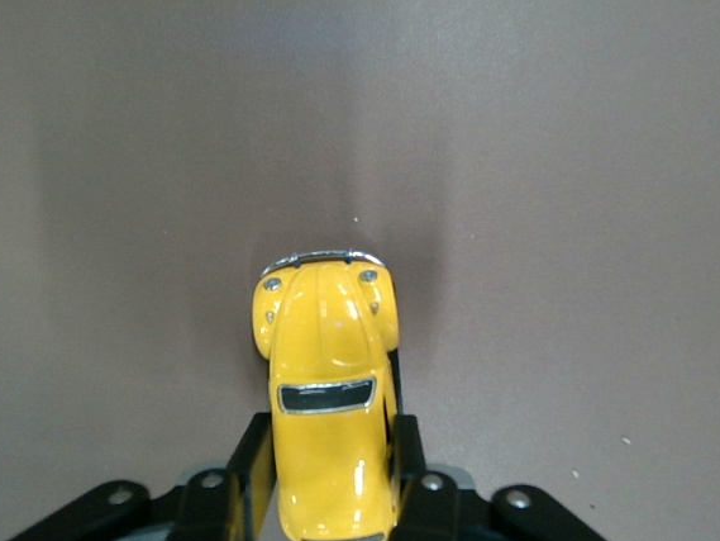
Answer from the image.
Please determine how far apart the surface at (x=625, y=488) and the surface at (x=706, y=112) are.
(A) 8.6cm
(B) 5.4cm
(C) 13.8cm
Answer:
(C)
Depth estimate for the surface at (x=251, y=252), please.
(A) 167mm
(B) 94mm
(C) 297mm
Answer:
(A)
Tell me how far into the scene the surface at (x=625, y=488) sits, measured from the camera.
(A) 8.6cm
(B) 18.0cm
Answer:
(B)
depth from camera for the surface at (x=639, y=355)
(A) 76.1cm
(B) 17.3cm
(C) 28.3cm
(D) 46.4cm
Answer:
(B)
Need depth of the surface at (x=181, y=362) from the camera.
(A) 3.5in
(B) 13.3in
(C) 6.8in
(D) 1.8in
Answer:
(C)
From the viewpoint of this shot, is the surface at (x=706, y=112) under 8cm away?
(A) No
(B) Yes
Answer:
(A)
